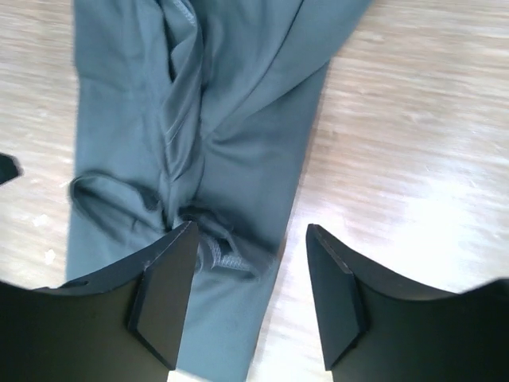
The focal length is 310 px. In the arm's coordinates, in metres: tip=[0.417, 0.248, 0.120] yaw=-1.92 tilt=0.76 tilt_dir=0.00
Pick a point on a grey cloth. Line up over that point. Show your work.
Grey cloth: pixel (200, 89)
Where the gripper would land: (291, 193)
Gap right in the image ~ -0.068 m
Gap up in the image ~ 0.078 m
Image right, in the arm's axes = (cos(yaw), sin(yaw)) = (cos(-1.92), sin(-1.92)) = (-0.342, -0.940)
Image up, in the arm's axes = (-sin(yaw), cos(yaw)) = (0.940, -0.342)
Move = gap right * image right + gap up * image up = -0.068 * (-0.342, -0.940) + 0.078 * (0.940, -0.342) = (0.097, 0.037) m
New position = tip + move = (0.417, 0.248) + (0.097, 0.037) = (0.514, 0.285) m
Length of the move = sqrt(0.097**2 + 0.037**2) = 0.104 m
Lined up before moving (within 0.02 m)? 0.104 >= 0.02, so no
